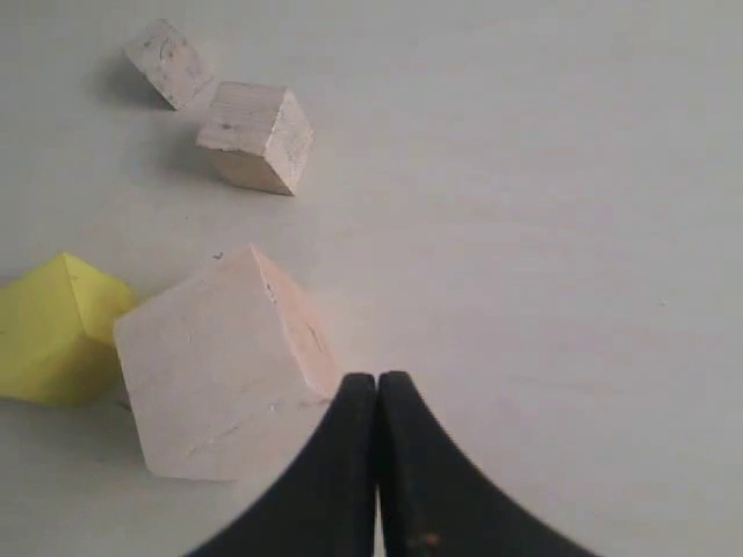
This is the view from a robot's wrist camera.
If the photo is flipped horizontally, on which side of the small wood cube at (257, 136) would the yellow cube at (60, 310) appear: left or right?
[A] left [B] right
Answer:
[B]
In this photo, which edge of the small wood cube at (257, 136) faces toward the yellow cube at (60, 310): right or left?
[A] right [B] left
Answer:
[B]
